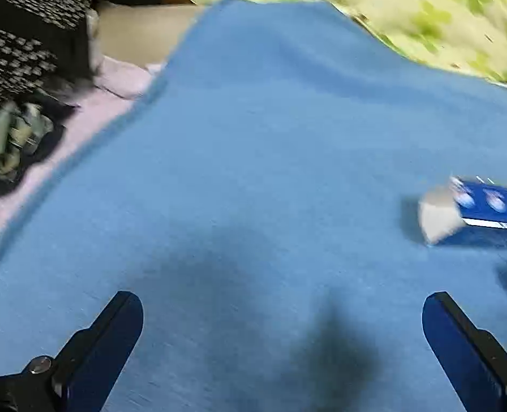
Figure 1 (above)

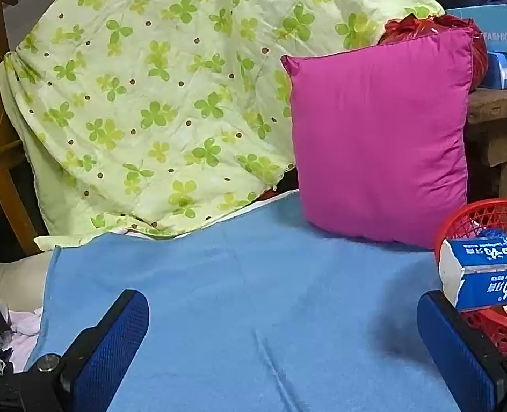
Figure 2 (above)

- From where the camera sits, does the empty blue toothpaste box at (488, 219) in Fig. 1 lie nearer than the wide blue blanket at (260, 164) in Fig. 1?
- Yes
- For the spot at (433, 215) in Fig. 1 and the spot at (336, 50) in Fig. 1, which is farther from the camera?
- The spot at (336, 50) in Fig. 1
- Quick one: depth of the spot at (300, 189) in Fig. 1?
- About 26.2 centimetres
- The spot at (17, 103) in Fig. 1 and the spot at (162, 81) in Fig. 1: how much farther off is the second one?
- About 11.7 centimetres
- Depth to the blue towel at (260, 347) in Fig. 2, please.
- About 45.9 centimetres
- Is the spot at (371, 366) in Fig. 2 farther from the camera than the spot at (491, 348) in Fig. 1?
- Yes
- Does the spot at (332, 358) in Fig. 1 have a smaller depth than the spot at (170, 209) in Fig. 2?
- Yes
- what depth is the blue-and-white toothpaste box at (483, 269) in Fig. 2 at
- About 24.3 centimetres
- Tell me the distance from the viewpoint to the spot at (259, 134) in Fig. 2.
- About 109.1 centimetres
